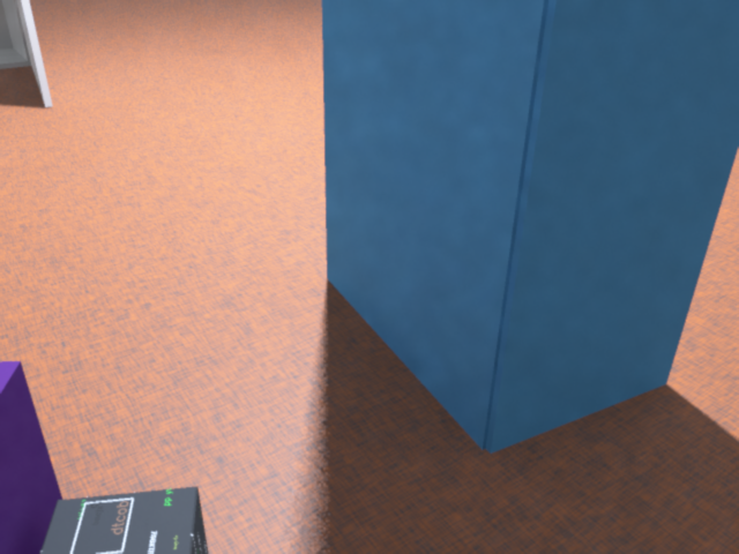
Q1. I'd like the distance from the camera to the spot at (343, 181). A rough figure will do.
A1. 699 mm.

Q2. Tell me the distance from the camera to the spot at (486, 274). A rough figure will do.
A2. 498 mm.

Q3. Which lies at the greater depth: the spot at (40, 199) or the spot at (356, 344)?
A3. The spot at (40, 199).

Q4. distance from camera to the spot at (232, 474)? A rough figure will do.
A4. 532 mm.

